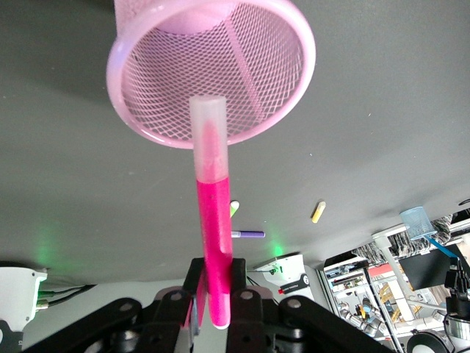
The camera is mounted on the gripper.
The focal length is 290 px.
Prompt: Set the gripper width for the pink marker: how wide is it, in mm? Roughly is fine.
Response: 14 millimetres

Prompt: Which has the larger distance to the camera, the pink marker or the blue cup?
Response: The blue cup

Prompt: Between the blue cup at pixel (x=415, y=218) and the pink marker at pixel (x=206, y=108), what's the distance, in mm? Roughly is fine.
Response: 1034 millimetres

